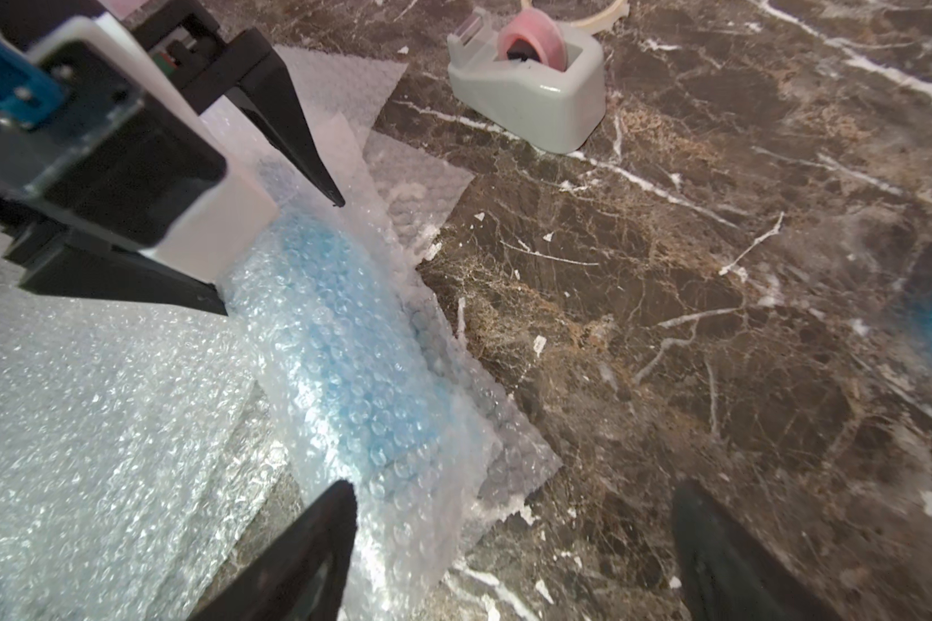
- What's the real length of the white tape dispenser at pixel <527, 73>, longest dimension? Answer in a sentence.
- Measured along its longest side, the white tape dispenser at pixel <527, 73> is about 120 mm.
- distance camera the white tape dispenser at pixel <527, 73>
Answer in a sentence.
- Measured from the camera, the white tape dispenser at pixel <527, 73> is 238 mm away.
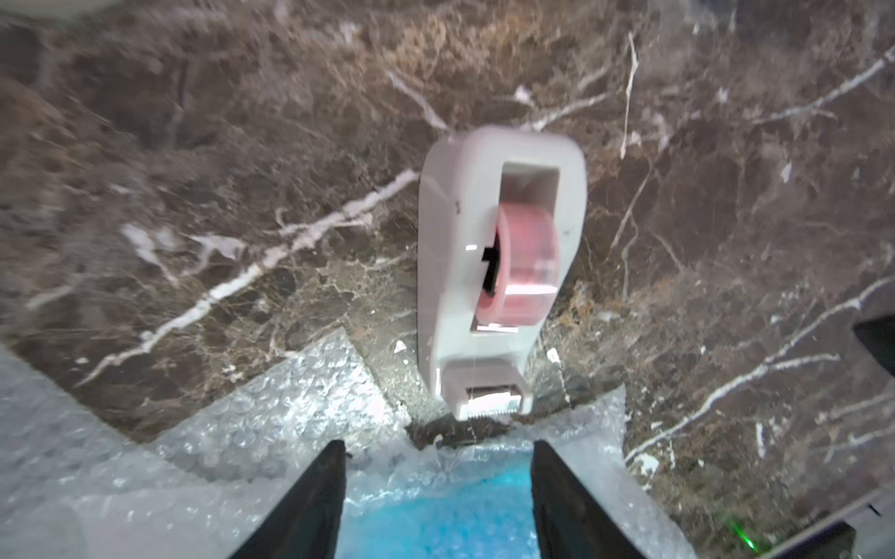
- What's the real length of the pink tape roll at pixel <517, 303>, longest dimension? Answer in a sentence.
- Measured along its longest side, the pink tape roll at pixel <517, 303> is about 43 mm.
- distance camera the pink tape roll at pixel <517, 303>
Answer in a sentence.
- Measured from the camera, the pink tape roll at pixel <517, 303> is 116 mm away.
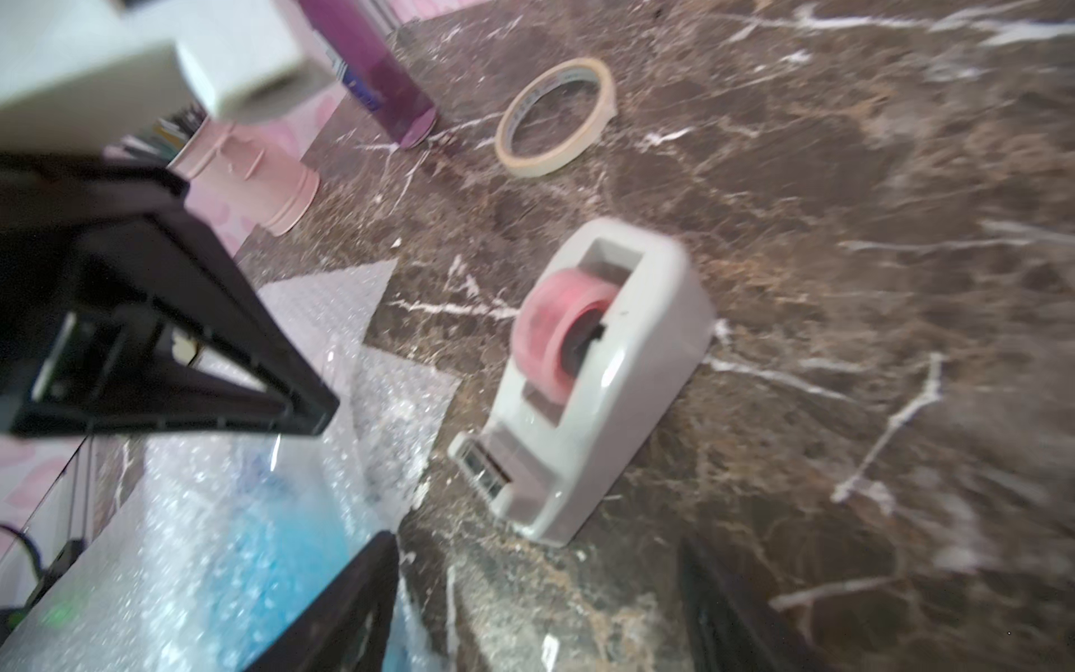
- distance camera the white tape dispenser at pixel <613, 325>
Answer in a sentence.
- Measured from the camera, the white tape dispenser at pixel <613, 325> is 128 mm away.
